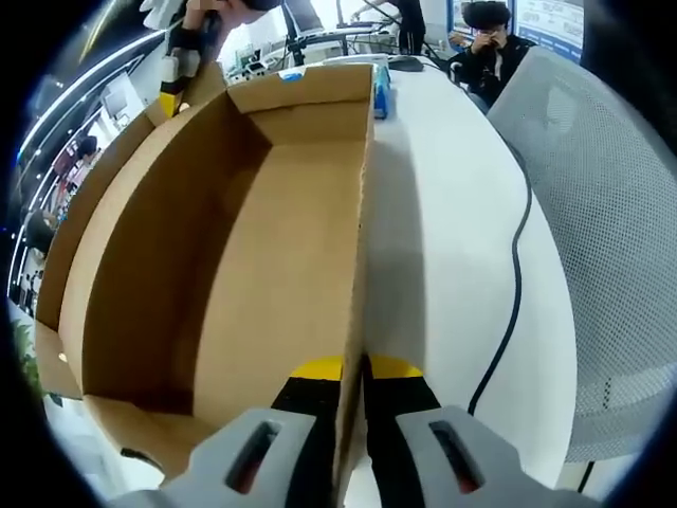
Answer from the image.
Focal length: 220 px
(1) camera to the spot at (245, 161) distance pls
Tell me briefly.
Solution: 21.8cm from the camera.
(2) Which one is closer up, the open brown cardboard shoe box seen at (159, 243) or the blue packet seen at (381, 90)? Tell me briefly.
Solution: Looks like the open brown cardboard shoe box.
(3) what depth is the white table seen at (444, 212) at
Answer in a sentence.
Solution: The white table seen at (444, 212) sits about 16.3cm away.
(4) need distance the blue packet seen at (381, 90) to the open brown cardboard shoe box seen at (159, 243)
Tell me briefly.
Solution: Just about 27.1cm.
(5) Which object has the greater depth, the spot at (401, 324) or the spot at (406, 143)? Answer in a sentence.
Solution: My answer is the spot at (406, 143).
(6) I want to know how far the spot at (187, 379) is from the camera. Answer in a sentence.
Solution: That's 11.5cm.
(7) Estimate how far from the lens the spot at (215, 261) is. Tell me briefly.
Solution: Around 15.9cm.
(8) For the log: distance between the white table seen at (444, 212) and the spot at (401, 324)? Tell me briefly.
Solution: Around 9.4cm.
